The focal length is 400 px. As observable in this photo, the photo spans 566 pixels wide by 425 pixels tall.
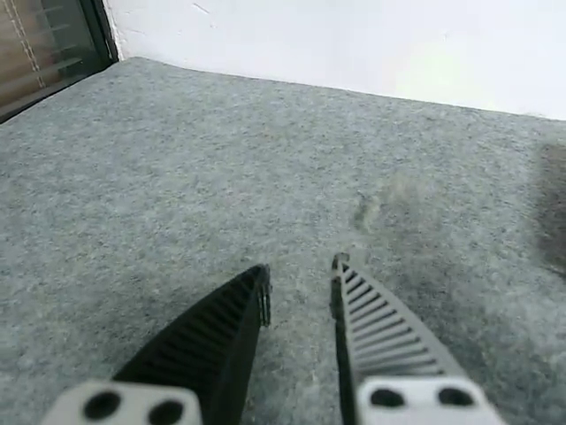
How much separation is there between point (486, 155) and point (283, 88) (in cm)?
22.9

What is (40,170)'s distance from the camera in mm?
349

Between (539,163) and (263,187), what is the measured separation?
0.24 meters

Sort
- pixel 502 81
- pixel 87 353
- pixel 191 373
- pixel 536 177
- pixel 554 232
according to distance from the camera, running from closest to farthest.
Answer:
pixel 191 373
pixel 87 353
pixel 554 232
pixel 536 177
pixel 502 81

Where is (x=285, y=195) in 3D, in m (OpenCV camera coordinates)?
(0.002, -0.013, 0.316)

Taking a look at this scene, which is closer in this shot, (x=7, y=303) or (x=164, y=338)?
(x=164, y=338)

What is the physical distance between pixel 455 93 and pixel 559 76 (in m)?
0.09

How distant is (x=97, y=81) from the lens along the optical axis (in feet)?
1.60

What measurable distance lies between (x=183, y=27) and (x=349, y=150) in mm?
271

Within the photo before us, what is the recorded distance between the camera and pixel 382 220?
11.49 inches

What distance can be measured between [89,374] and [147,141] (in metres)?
0.23

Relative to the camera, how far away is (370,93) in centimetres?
44.7

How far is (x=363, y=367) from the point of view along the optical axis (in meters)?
0.09

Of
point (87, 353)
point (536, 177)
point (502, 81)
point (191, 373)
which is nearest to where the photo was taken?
point (191, 373)

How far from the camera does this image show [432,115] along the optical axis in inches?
16.02

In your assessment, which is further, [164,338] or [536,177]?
[536,177]

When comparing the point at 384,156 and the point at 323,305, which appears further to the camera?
the point at 384,156

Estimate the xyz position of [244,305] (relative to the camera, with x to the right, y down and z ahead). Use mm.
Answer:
(-11, 27, 113)

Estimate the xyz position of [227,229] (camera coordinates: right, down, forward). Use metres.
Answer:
(-0.040, 0.013, 0.288)

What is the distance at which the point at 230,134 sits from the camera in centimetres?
39.0

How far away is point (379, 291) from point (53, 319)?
0.21 meters

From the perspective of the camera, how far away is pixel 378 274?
25.3cm

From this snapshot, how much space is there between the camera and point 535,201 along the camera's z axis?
304mm
